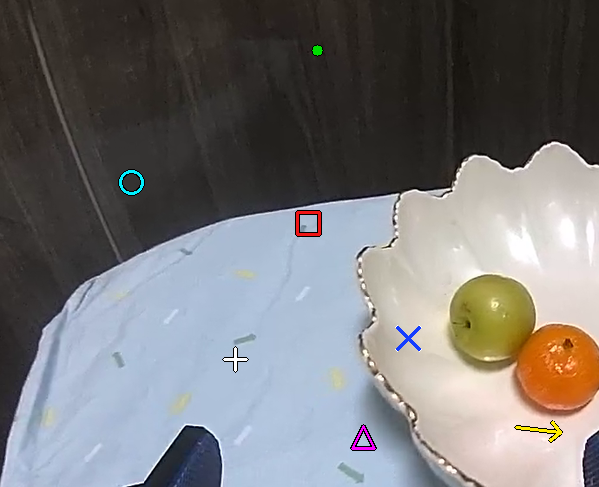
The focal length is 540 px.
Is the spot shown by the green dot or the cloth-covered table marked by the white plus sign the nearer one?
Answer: The cloth-covered table marked by the white plus sign is nearer.
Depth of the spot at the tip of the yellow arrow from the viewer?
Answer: Roughly 24.2 centimeters from the viewpoint.
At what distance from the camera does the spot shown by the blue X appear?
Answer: Its depth is about 28.1 centimeters.
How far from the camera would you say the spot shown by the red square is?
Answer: Roughly 43.3 centimeters.
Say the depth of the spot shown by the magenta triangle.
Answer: Around 27.4 centimeters.
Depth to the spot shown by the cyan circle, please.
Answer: Estimated at 46.3 centimeters.
